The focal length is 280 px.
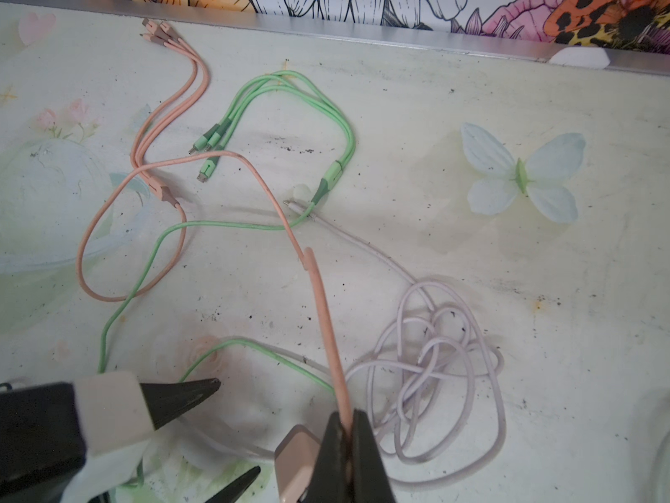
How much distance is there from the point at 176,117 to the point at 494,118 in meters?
0.319

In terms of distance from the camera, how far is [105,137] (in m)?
0.319

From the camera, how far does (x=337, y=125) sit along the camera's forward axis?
28.2 cm

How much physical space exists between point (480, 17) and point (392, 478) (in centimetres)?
40.5

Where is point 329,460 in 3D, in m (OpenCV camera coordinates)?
(-0.001, 0.048, 0.067)

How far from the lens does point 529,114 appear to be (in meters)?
0.256

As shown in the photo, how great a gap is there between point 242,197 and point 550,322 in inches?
11.08

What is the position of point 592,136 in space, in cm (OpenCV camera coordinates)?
(22.7, -9.4, 24.2)

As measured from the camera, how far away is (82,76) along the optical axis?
348 mm

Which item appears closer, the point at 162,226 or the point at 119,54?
the point at 162,226

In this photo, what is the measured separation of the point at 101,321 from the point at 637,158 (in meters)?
0.490

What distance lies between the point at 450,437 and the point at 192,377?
0.210 metres

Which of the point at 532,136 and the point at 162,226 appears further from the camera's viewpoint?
the point at 162,226

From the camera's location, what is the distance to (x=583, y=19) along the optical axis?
0.880 feet

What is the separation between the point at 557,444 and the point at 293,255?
241 millimetres

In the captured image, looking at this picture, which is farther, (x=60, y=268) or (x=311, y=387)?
(x=60, y=268)

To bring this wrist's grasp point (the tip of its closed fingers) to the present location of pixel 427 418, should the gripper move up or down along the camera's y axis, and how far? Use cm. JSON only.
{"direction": "down", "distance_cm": 6.3}

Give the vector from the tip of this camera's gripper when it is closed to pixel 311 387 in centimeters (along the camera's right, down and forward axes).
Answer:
(-2.2, 4.7, 13.0)

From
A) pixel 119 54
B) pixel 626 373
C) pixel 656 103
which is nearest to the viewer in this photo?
pixel 626 373

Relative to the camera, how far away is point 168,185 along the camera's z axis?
0.292 m

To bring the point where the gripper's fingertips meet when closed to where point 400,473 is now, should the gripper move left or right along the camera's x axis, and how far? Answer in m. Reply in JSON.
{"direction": "right", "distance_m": 0.045}

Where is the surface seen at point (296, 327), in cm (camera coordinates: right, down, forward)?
(-3.2, 6.1, 23.6)

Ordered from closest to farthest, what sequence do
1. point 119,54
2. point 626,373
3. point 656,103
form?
point 626,373
point 656,103
point 119,54

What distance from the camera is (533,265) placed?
0.725 ft

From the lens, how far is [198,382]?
20.7cm

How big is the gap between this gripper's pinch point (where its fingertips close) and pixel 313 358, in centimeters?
14.0

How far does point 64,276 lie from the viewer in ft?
0.925
